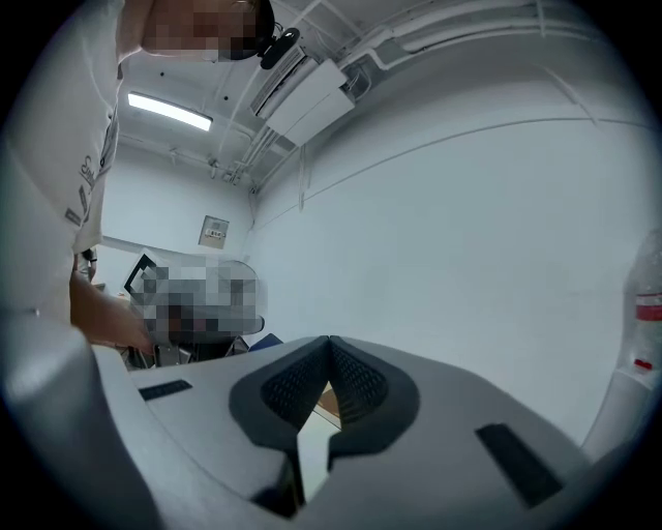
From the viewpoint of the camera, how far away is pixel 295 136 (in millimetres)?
1470

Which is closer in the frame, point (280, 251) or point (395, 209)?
point (395, 209)

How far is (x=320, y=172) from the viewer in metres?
1.593

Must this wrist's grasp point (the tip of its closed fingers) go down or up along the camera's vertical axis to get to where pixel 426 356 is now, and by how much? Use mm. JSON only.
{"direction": "down", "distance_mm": 410}

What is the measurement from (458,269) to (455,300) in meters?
0.145

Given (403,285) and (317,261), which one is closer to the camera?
(403,285)

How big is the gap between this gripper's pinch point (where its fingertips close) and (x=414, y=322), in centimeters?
78.0

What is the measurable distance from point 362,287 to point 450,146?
1.050 m

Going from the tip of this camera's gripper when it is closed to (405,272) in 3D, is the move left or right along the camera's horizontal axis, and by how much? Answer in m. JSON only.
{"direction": "right", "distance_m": 0.404}

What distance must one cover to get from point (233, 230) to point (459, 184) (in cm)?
323.0

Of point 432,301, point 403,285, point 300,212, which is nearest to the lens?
point 432,301

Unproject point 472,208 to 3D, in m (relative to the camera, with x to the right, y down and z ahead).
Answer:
(0.688, -0.262, 0.594)

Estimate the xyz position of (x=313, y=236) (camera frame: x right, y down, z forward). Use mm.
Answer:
(-168, -233, 1416)

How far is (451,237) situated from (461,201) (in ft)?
0.669

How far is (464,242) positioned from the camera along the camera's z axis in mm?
608

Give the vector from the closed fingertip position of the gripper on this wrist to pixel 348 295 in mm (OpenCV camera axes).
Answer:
(114, 174, 929)

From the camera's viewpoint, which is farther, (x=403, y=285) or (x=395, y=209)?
(x=395, y=209)

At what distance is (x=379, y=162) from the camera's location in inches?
41.41

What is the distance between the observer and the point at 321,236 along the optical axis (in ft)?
4.414

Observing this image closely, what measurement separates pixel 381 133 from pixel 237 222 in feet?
9.054

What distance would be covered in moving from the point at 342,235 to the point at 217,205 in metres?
2.675

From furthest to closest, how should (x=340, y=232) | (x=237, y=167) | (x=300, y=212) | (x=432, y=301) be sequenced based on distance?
(x=237, y=167) → (x=300, y=212) → (x=340, y=232) → (x=432, y=301)

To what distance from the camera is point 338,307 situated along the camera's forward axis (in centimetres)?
107.0

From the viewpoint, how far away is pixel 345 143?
1.384 metres

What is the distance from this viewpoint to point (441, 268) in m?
0.671

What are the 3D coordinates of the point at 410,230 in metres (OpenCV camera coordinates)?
(0.438, -0.178, 0.819)

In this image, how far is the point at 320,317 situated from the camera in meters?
1.179
